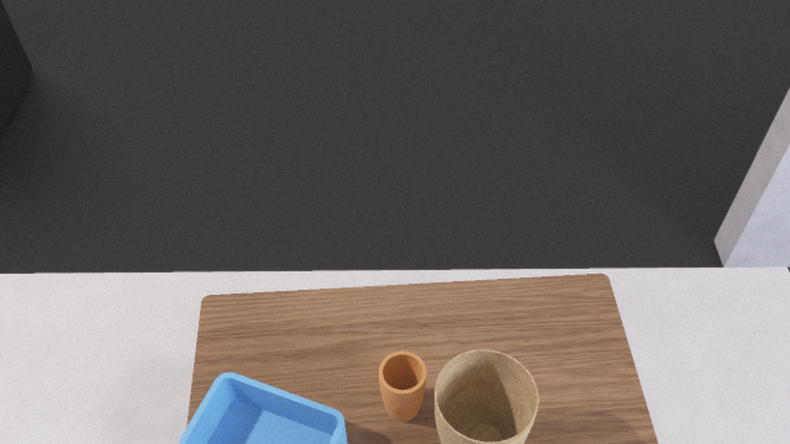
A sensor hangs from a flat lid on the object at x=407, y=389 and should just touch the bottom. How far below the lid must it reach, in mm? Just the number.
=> 69
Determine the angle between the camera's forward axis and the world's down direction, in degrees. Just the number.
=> 40
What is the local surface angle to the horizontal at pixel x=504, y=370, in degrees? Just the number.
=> 87
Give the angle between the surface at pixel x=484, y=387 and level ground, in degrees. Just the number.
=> 82
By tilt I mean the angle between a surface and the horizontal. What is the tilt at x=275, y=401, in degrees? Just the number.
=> 89
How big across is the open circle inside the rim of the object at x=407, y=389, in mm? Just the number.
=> 38
